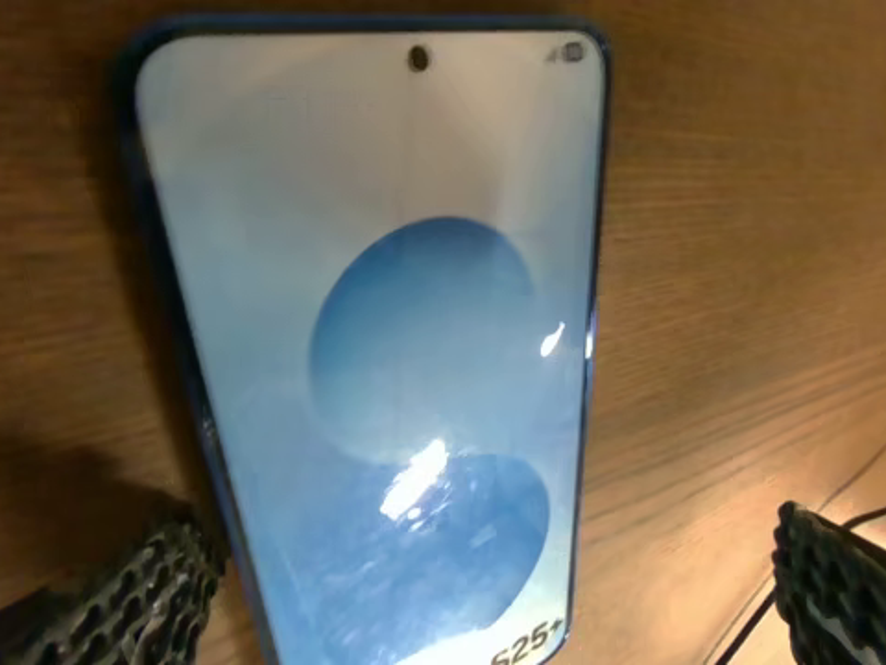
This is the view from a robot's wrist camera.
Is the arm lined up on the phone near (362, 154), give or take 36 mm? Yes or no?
No.
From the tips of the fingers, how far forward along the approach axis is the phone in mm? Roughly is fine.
Around 16 mm.
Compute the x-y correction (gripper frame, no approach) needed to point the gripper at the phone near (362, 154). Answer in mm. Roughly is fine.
Left by 18 mm / up by 58 mm.
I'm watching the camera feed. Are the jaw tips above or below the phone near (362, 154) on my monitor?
Below.
